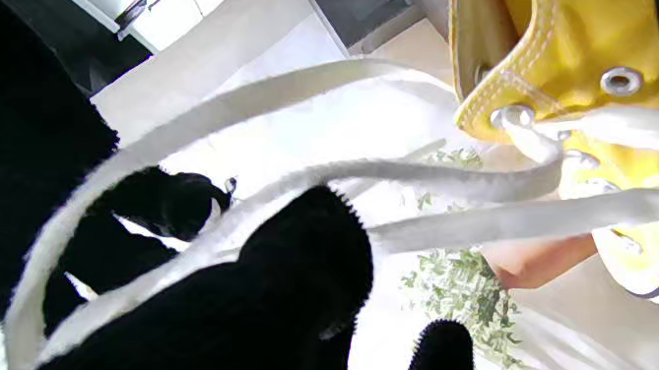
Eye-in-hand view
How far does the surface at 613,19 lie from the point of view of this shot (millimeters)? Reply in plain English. The surface at 613,19 sits 102 mm from the camera.
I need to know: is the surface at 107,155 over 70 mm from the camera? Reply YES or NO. YES
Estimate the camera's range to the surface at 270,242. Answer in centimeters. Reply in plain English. Seen from the camera, the surface at 270,242 lies at a depth of 8 cm.
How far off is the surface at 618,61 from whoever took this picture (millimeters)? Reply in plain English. In camera coordinates, the surface at 618,61 has a depth of 108 mm.
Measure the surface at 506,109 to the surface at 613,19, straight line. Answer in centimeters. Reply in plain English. The Euclidean distance from the surface at 506,109 to the surface at 613,19 measures 3 cm.
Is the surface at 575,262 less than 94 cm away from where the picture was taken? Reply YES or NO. YES
